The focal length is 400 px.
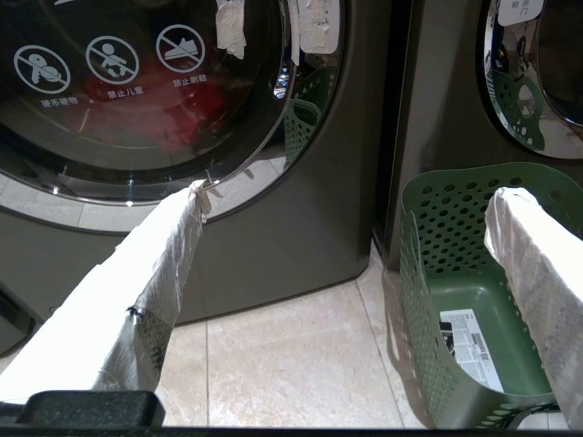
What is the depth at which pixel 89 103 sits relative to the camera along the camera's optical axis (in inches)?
19.88

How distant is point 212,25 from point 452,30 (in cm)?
29.4

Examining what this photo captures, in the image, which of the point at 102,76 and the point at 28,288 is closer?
the point at 102,76

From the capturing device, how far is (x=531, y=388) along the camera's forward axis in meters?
0.682

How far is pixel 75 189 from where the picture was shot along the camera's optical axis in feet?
1.907

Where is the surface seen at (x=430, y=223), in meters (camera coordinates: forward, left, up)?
(0.722, -0.258, -0.010)

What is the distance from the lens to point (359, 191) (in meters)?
0.681

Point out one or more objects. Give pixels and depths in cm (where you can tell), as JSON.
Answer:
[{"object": "empty laundry basket", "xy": [424, 242]}, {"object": "tiled floor", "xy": [285, 351], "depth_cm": 77.4}]

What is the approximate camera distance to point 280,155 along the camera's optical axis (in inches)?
23.06

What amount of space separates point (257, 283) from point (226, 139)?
318 millimetres

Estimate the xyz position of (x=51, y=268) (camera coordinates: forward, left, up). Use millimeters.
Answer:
(645, 385, -81)

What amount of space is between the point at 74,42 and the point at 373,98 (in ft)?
1.241

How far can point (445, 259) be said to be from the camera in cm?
79.7

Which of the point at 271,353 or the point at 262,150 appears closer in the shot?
the point at 262,150

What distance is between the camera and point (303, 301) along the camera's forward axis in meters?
0.848

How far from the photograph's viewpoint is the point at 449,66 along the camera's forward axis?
522mm

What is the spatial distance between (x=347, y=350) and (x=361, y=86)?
0.493m

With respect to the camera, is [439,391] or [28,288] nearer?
[439,391]
